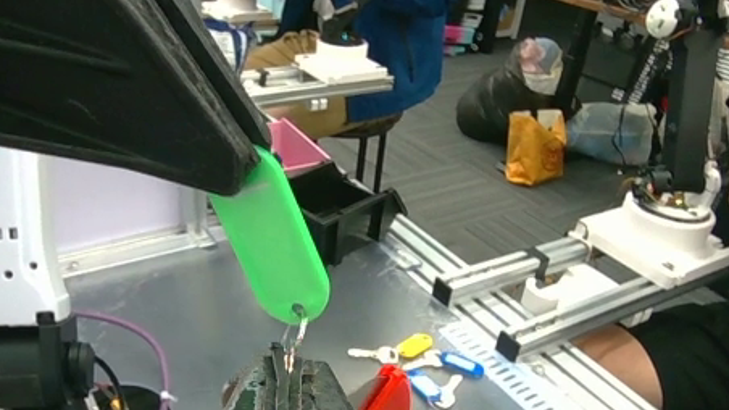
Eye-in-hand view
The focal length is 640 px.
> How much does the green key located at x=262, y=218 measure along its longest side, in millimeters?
38 mm.
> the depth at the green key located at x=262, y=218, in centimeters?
15.7 cm.
